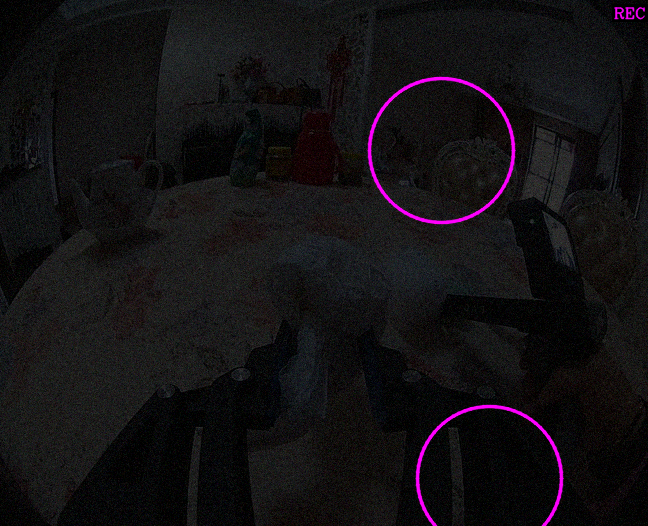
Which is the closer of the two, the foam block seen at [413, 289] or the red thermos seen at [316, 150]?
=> The foam block is closest.
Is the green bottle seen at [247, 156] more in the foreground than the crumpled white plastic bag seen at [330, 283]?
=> nope
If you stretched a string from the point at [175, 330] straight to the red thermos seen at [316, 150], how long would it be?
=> Approximately 66.5 cm.
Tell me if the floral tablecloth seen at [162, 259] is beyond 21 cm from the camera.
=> yep
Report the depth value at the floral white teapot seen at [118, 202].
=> Roughly 28.9 cm from the viewpoint.
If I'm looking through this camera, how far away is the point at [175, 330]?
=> Maybe 20.5 cm.
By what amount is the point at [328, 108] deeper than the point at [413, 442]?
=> Roughly 229.9 cm farther from the camera.
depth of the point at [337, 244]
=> It's roughly 11.5 cm from the lens.
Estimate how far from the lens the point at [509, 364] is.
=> Around 20.0 cm.
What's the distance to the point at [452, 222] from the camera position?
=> Depth: 60.6 cm.
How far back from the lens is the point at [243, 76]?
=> That's 188.4 cm.
